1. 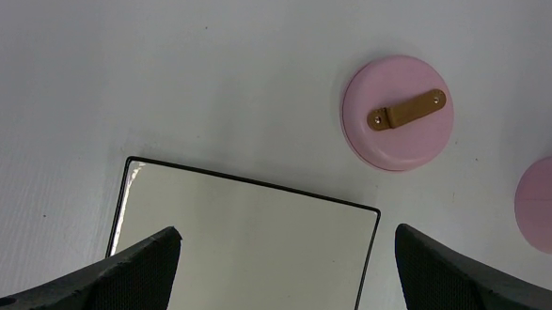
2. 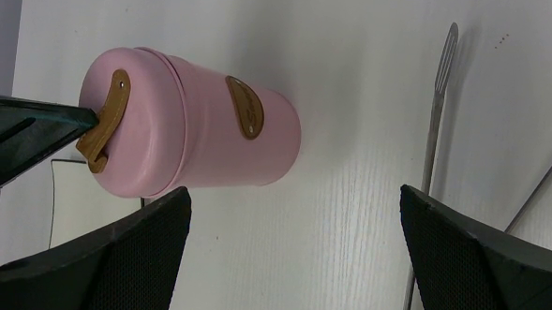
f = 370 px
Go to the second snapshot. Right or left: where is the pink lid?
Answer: left
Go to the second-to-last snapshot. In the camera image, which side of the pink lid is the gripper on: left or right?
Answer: left
